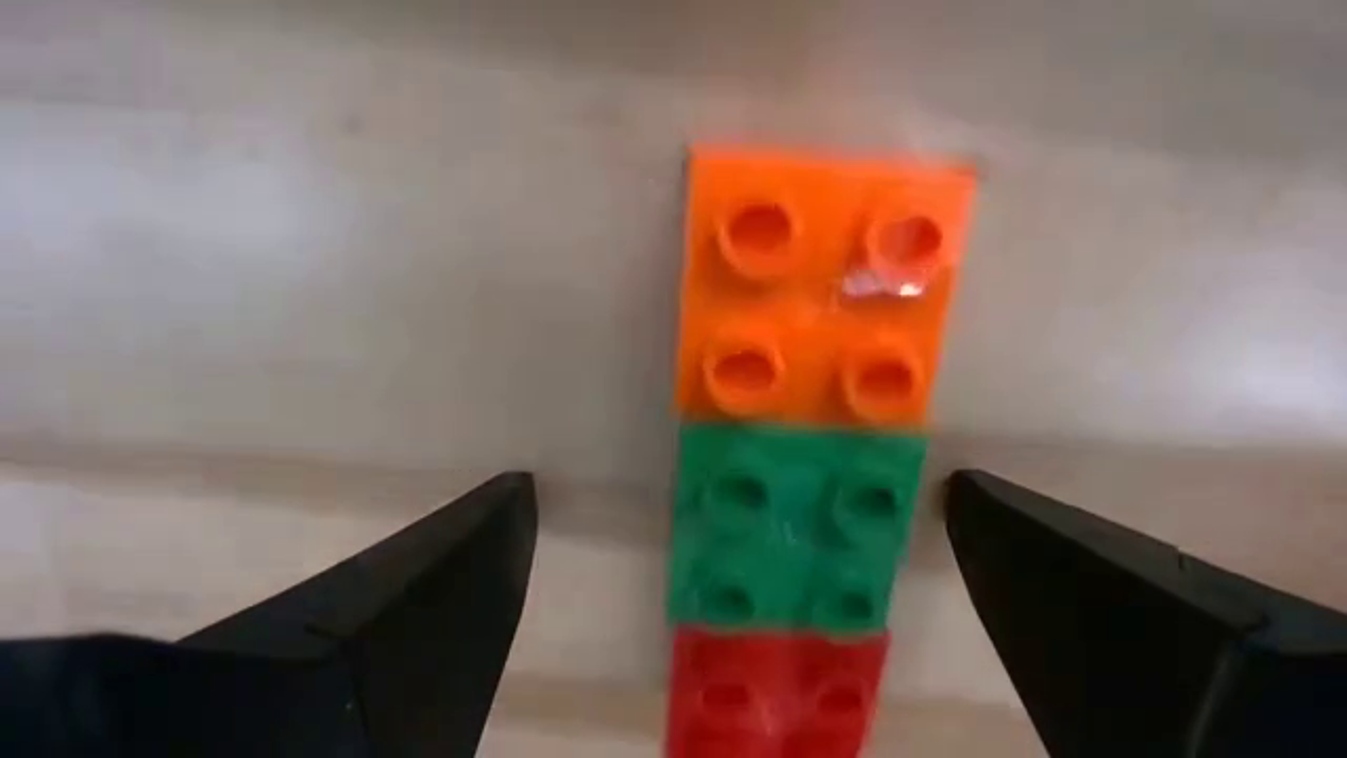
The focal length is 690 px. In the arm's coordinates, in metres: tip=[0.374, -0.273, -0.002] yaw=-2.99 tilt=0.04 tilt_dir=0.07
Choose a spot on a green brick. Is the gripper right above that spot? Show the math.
Green brick: at (796, 497)
Spot straight below the gripper: (752, 495)
Error right in the image: about 0.005 m
Error up in the image: about 0.011 m
Image right, in the arm's axes = (cos(yaw), sin(yaw)) = (cos(-2.99), sin(-2.99)) = (-0.989, -0.151)
Image up, in the arm's axes = (-sin(yaw), cos(yaw)) = (0.151, -0.989)
Move = error right * image right + error up * image up = 0.005 * (-0.989, -0.151) + 0.011 * (0.151, -0.989) = (-0.003, -0.012) m
Target = tip + move = (0.374, -0.273) + (-0.003, -0.012) = (0.371, -0.285) m
Distance to move = sqrt((-0.003)^2 + (-0.012)^2) = 0.012 m
Lined up (within 0.02 m)? 0.012 < 0.02, so yes
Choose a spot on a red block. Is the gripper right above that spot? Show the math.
Red block: at (773, 691)
Spot straight below the gripper: (752, 495)
Error right in the image: about 0.003 m
Error up in the image: about -0.022 m
Image right, in the arm's axes = (cos(yaw), sin(yaw)) = (cos(-2.99), sin(-2.99)) = (-0.989, -0.151)
Image up, in the arm's axes = (-sin(yaw), cos(yaw)) = (0.151, -0.989)
Move = error right * image right + error up * image up = 0.003 * (-0.989, -0.151) + (-0.022) * (0.151, -0.989) = (-0.006, 0.021) m
Target = tip + move = (0.374, -0.273) + (-0.006, 0.021) = (0.368, -0.252) m
Distance to move = sqrt((-0.006)^2 + 0.021^2) = 0.022 m
Lined up (within 0.02 m)? 0.022 >= 0.02, so no
